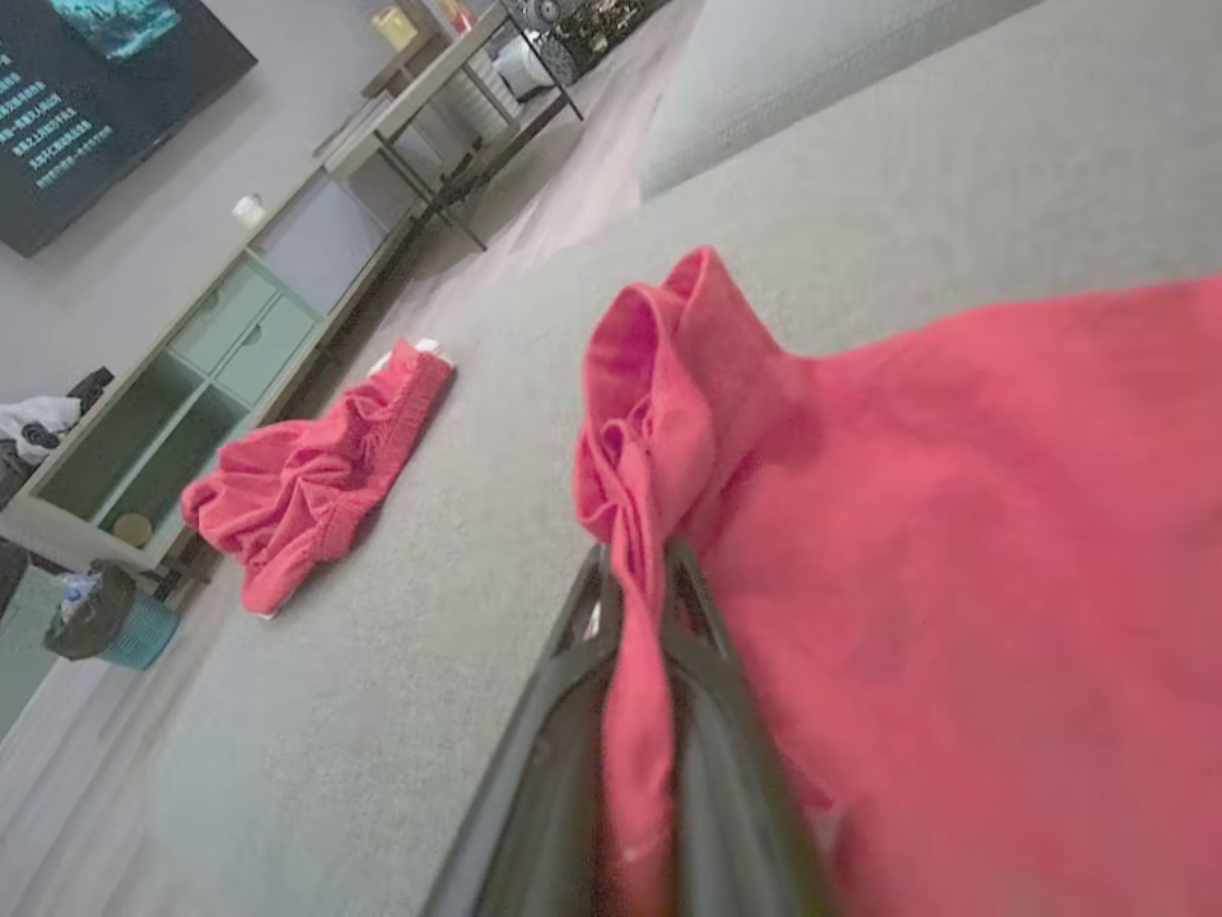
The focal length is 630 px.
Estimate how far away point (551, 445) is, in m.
0.286
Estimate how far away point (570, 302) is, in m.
0.372
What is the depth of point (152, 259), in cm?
211.8
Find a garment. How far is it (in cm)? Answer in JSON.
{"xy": [278, 507], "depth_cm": 37.4}
